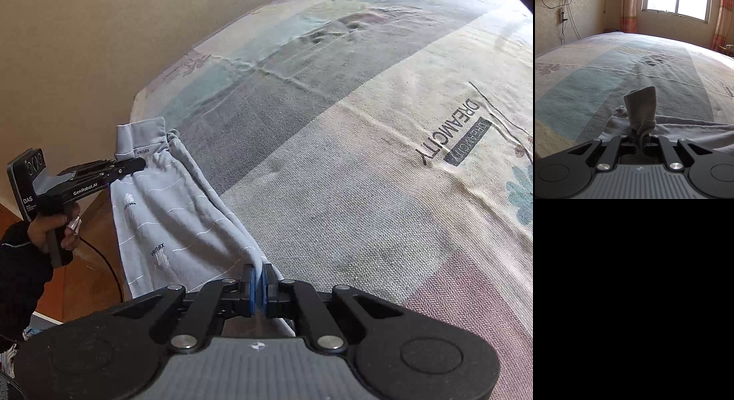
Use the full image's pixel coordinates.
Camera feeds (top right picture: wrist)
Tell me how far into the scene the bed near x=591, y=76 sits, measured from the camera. 0.347 m
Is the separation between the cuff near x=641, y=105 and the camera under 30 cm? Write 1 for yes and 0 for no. 1
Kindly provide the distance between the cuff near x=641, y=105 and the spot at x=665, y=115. 0.120 m
